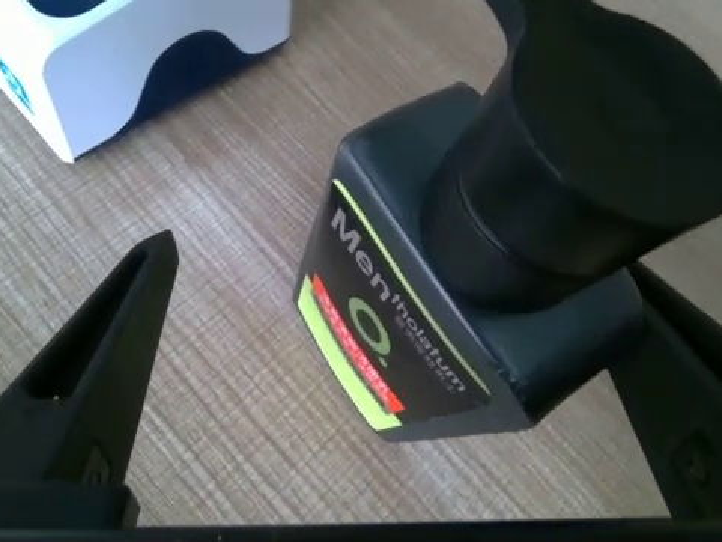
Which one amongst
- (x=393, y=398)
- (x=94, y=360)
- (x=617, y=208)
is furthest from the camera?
(x=393, y=398)

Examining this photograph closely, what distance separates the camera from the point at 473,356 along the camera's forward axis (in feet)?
0.300

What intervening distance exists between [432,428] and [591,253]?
0.249 ft

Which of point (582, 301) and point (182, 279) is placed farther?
point (182, 279)

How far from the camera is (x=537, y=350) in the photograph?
3.47 inches

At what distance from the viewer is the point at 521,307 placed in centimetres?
8.5

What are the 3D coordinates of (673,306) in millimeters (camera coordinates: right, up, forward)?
(58, -7, 96)

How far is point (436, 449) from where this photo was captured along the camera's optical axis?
0.580 ft

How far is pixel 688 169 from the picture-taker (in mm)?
59

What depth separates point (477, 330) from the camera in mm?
88

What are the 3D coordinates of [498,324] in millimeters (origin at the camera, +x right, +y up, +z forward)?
(24, -9, 88)

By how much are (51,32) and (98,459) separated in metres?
0.122

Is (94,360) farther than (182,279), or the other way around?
(182,279)

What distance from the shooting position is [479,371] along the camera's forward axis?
0.093 m

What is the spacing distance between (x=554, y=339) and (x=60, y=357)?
85 millimetres

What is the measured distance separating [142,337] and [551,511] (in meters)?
0.156

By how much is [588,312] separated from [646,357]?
0.61 inches

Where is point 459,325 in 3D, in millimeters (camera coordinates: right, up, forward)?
(17, -10, 90)

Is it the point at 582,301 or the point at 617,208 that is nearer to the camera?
the point at 617,208

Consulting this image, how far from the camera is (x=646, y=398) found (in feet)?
0.313

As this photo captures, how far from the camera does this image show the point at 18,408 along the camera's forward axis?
0.226 ft

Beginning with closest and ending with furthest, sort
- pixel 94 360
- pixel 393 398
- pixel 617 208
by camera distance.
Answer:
pixel 617 208, pixel 94 360, pixel 393 398
